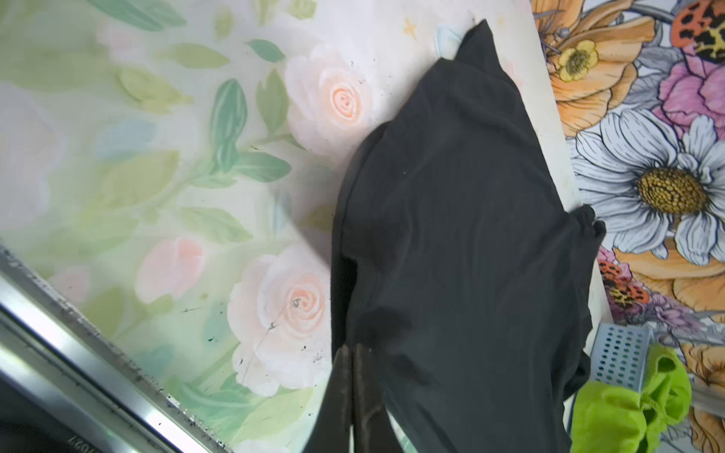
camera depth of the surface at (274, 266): 0.206 meters
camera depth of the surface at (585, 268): 0.527 meters
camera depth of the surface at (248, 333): 0.195 meters
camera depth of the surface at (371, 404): 0.068 meters
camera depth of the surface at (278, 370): 0.206 meters
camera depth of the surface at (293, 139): 0.217 meters
